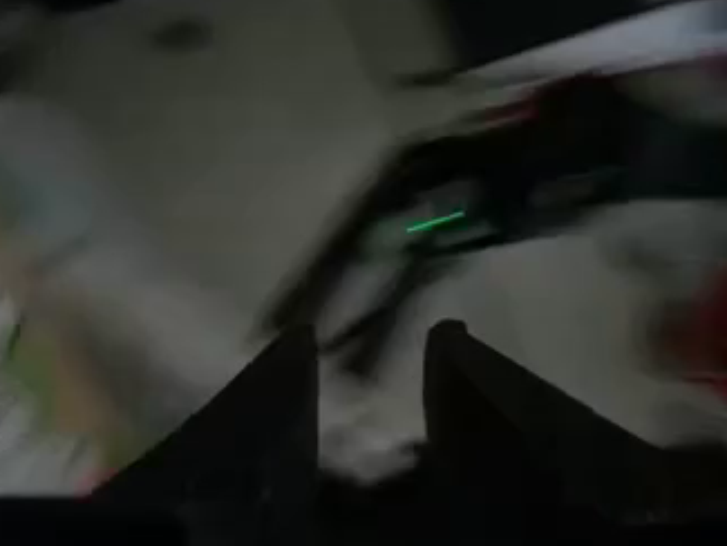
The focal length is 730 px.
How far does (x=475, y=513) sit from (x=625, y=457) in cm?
2.3

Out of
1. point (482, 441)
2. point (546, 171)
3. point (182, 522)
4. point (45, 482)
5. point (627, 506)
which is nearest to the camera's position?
point (182, 522)

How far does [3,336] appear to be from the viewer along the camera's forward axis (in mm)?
246

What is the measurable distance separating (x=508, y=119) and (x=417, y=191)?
6.6 centimetres

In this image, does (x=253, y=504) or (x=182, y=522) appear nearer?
(x=182, y=522)

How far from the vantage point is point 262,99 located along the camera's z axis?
1.569 metres

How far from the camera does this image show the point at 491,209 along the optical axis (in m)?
0.420

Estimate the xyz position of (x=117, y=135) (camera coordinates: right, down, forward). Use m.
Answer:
(-0.435, -0.243, 1.239)

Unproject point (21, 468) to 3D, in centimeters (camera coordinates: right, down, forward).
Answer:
(-12.1, 6.9, 25.1)

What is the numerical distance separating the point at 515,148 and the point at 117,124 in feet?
3.278

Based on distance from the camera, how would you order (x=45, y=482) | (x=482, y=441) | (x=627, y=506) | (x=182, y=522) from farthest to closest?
1. (x=45, y=482)
2. (x=482, y=441)
3. (x=627, y=506)
4. (x=182, y=522)

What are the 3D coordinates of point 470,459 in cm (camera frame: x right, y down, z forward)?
(1.2, 2.1, 8.5)

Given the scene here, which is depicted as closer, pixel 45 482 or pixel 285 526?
pixel 285 526

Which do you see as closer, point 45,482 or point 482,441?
point 482,441

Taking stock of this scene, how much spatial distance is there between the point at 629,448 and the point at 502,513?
1.5cm

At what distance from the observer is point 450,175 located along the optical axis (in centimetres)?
42.0

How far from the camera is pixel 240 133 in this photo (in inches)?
59.17

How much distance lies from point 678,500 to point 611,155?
366mm

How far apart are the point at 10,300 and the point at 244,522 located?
22.4 centimetres

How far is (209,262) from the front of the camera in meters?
1.416

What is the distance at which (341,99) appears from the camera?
1.817 m

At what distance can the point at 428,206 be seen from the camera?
1.400 ft

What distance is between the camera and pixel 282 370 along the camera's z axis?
0.282 feet
